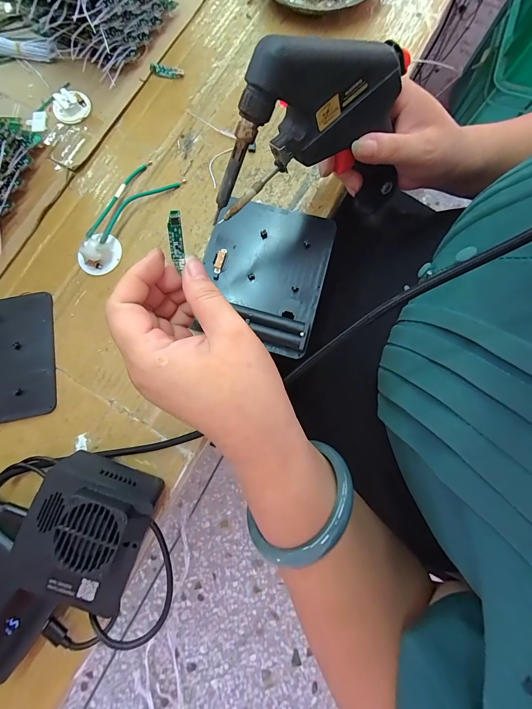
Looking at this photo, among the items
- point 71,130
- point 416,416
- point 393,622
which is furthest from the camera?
point 71,130

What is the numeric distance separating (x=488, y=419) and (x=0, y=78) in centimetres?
54.2

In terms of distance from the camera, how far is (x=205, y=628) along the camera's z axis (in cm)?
97.7

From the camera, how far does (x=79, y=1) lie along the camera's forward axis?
0.739ft

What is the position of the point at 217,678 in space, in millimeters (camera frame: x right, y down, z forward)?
(-140, 807, 965)

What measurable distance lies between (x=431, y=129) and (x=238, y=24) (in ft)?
0.93

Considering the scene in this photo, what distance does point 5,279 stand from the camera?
0.28 metres

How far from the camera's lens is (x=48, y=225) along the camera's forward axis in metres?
0.29

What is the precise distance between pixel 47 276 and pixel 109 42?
254mm

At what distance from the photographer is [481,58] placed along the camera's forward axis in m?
0.88

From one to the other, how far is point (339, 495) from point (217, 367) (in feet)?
0.35

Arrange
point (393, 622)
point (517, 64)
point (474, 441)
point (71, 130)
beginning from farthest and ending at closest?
point (517, 64)
point (71, 130)
point (393, 622)
point (474, 441)

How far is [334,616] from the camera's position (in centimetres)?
20.1

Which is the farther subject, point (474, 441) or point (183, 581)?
point (183, 581)

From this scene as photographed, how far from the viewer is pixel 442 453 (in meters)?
0.16

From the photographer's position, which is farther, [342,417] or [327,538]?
[342,417]

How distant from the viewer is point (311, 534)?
0.19 meters

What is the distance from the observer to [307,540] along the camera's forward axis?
0.623 feet

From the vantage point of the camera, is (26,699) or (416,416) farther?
(26,699)

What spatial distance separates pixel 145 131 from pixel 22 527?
36.7cm

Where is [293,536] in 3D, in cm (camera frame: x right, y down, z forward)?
(1.2, 9.3, 19.2)

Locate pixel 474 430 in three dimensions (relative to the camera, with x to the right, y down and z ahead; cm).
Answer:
(9.2, 3.0, 16.0)

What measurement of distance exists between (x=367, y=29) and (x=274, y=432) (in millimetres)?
443
